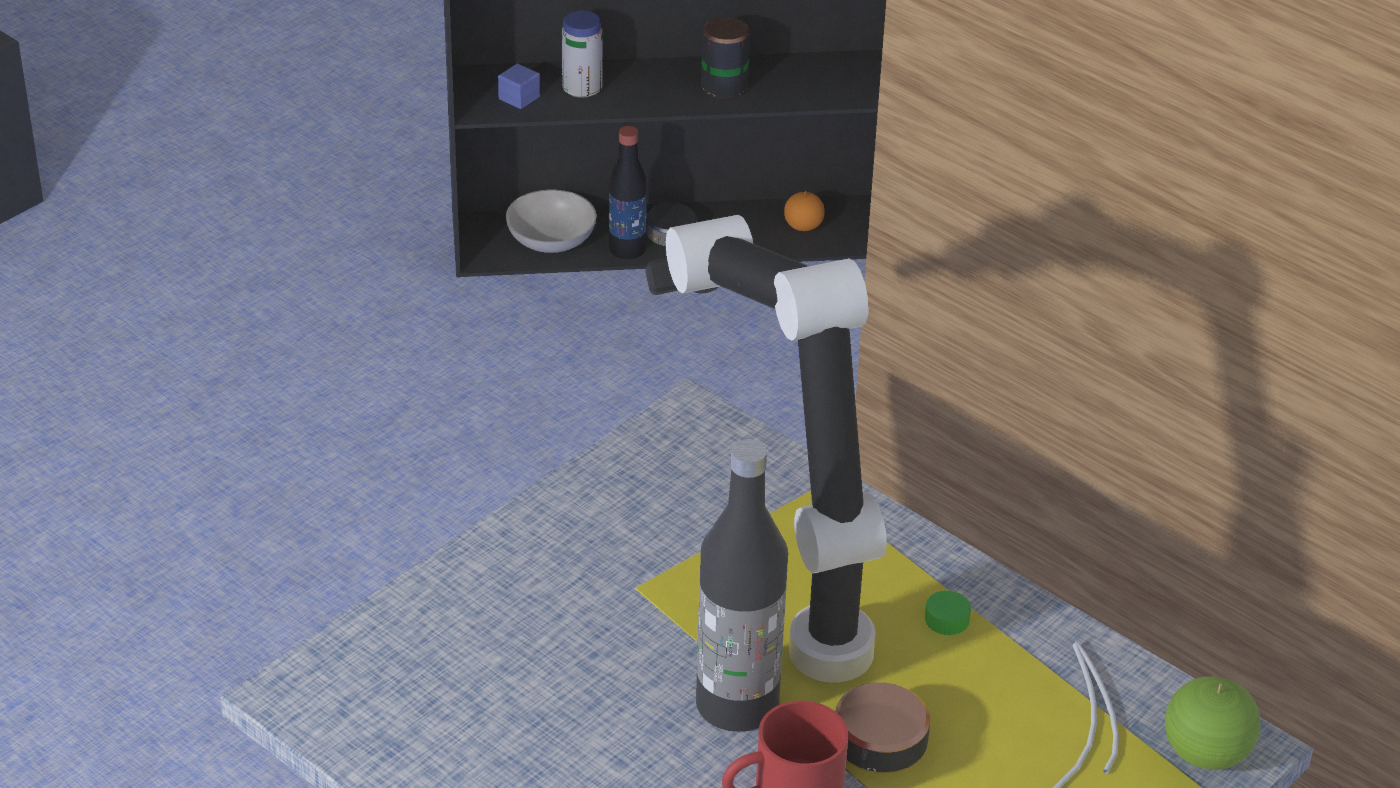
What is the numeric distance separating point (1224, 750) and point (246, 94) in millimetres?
2885

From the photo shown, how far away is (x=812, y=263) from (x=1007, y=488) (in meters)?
1.493

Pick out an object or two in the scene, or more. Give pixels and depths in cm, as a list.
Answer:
- cap (947, 612): 259.1 cm

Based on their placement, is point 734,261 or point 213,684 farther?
point 213,684

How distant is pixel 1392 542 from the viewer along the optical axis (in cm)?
273.4

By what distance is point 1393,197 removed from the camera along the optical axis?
253.2 cm

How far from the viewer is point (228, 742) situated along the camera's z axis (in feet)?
12.118

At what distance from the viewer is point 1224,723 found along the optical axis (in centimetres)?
242.3

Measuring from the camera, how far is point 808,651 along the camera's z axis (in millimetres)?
2526

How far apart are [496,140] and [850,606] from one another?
217.0 cm

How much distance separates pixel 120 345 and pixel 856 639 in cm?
210.4

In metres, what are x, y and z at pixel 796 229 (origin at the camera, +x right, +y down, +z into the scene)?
(0.160, -0.272, 4.587)

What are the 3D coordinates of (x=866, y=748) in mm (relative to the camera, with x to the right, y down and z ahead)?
(146, 312, 2437)

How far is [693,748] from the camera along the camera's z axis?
247.7 centimetres

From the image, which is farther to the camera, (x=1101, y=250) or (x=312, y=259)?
(x=312, y=259)

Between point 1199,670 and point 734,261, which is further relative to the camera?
point 1199,670

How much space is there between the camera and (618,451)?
2.787 metres

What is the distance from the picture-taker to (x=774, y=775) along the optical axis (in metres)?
2.383
